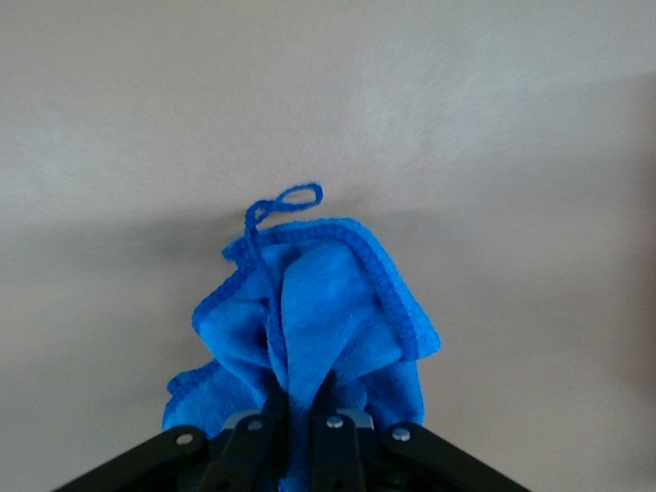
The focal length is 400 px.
Could you estimate how far the spot at pixel (302, 447) is from the camera in cm? Round it. Write numbers in words. Twelve centimetres
Which is farther from the spot the photo was taken from, the spot at pixel (258, 77) or the small bright-blue soft cloth wad at (308, 318)? The spot at pixel (258, 77)
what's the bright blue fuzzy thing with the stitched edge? a crumpled cloth
So how far away from us is the spot at pixel (632, 458) in this picture in cm? Round it. Write numbers in words. Twenty-four centimetres
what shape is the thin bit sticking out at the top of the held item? it's a narrow loop.
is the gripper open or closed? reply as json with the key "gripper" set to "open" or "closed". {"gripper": "closed"}
